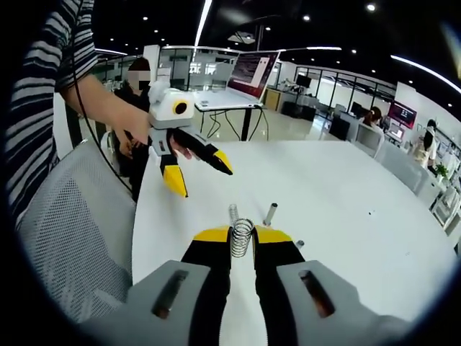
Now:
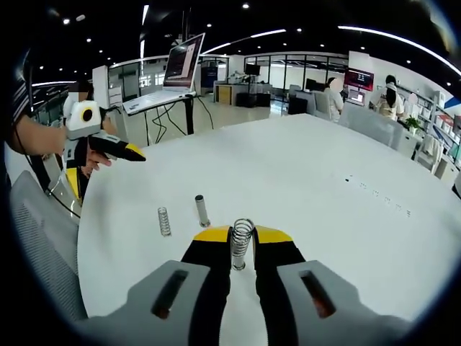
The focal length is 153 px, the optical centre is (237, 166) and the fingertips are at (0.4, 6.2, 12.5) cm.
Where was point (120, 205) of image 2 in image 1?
[190, 195]
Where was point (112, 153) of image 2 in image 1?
[196, 151]
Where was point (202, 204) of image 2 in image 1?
[273, 210]
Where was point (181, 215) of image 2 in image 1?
[249, 214]
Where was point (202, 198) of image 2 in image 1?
[276, 206]
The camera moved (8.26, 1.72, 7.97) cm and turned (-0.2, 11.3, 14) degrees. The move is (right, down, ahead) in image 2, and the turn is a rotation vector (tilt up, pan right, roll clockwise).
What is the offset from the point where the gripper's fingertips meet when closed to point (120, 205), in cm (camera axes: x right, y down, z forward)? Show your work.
In image 1: (190, 195)
Lens distortion: too large to triangulate
Depth: about 23.8 cm
Right of the camera: about -23.9 cm
Down from the camera: about 8.2 cm
From the fingertips = (right, down, depth) - fingertips = (-23.9, 8.2, 23.8) - (0.4, 6.2, 12.5) = (-24.3, 2.0, 11.3) cm
Between the fingers? no
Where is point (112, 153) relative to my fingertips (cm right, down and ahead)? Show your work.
In image 1: (196, 151)
Lens distortion: too large to triangulate
Depth: about 21.2 cm
Right of the camera: about -23.2 cm
Down from the camera: about -2.4 cm
From the fingertips = (right, down, depth) - fingertips = (-23.2, -2.4, 21.2) - (0.4, 6.2, 12.5) = (-23.6, -8.6, 8.7) cm
Between the fingers? no
